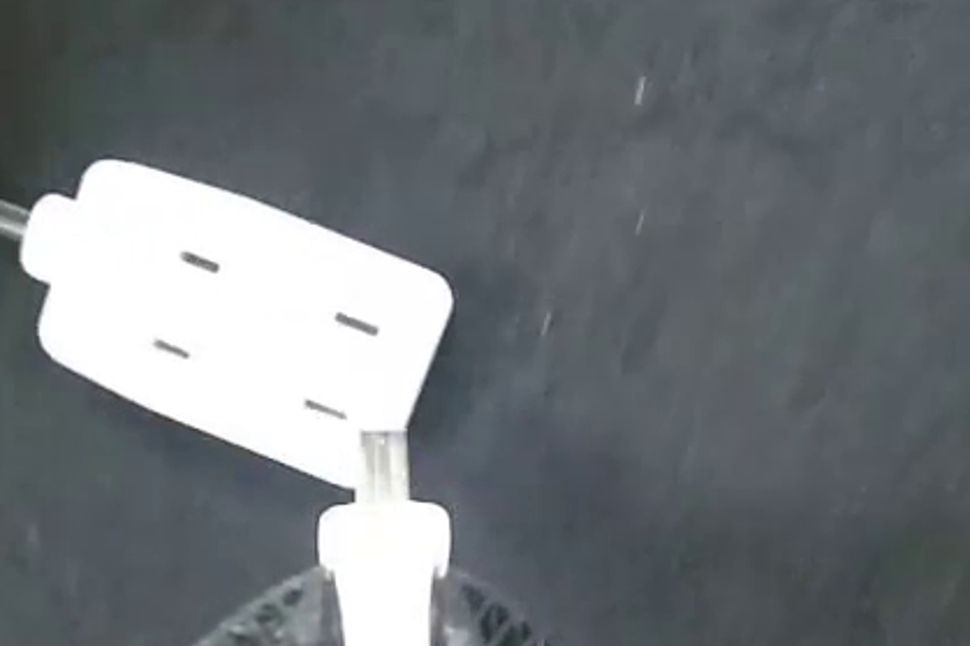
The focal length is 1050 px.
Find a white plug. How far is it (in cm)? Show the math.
Position in the image: (251, 323)
Opposite edges: (25, 235), (417, 391)
Span in the image = sqrt((417 - 25)^2 + (391 - 235)^2) = 422 px
Real span ≈ 5.8 cm
Distance from the camera = focal length * real span / span in the image = 1050 * 5.8 / 422 = 14.4 cm
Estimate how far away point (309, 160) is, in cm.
14.9
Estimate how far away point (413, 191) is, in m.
0.15
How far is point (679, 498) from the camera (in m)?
0.16
